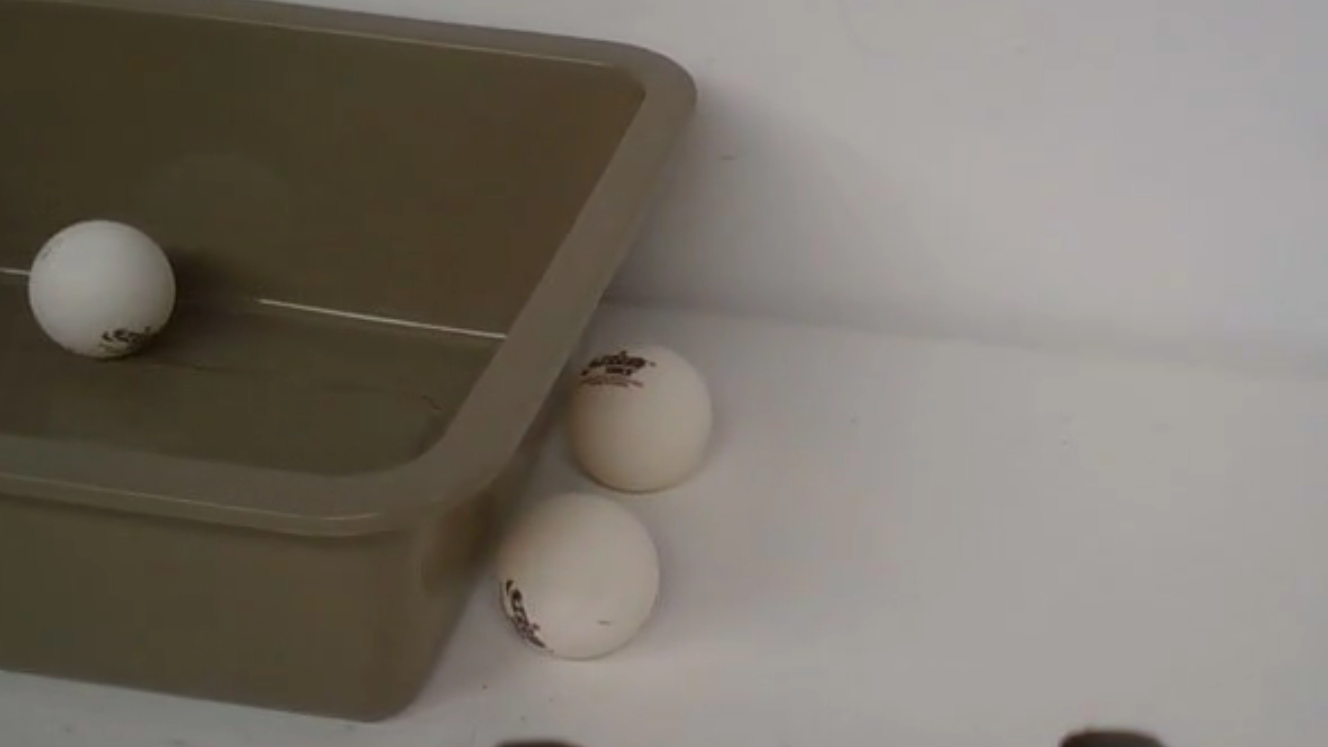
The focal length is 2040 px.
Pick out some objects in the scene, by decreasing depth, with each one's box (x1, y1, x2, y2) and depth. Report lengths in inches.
- white ping pong ball: [27, 220, 176, 358], 23.5 in
- white ping pong ball: [567, 344, 714, 493], 21.8 in
- white ping pong ball: [495, 493, 659, 659], 19.6 in

